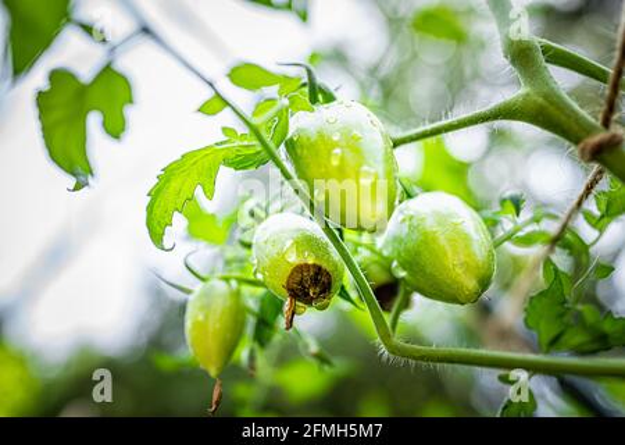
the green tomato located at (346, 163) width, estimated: 29 millimeters
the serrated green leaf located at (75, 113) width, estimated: 35 millimeters
